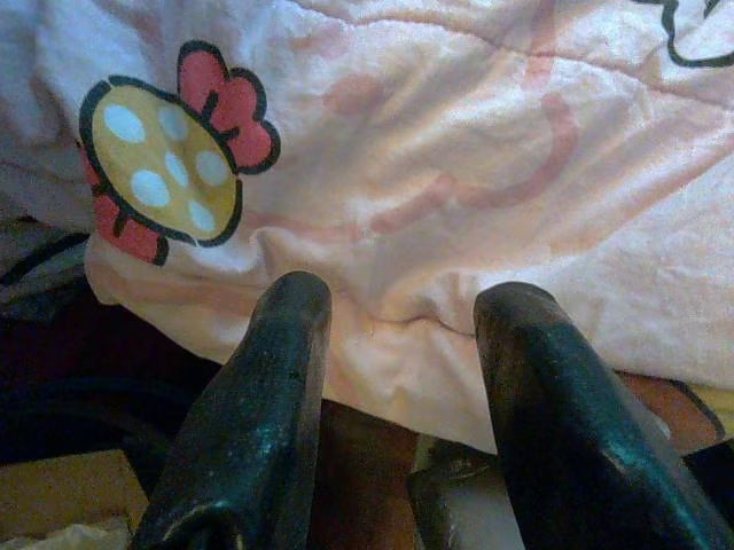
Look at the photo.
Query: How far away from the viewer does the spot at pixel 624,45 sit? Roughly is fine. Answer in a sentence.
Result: The distance from the camera to the spot at pixel 624,45 is 17 cm.
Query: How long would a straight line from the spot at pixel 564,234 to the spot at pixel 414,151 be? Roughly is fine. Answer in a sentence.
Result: In the real scene, the spot at pixel 564,234 and the spot at pixel 414,151 are separated by 7 cm, point to point.
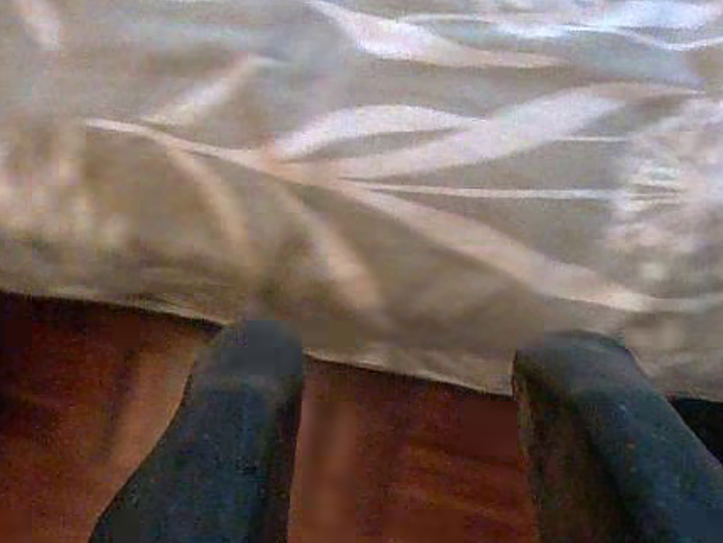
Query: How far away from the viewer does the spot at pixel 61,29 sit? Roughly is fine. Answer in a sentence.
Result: The distance from the camera to the spot at pixel 61,29 is 32 cm.
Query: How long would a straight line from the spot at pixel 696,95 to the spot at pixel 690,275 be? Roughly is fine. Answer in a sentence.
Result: In the real scene, the spot at pixel 696,95 and the spot at pixel 690,275 are separated by 7 cm, point to point.
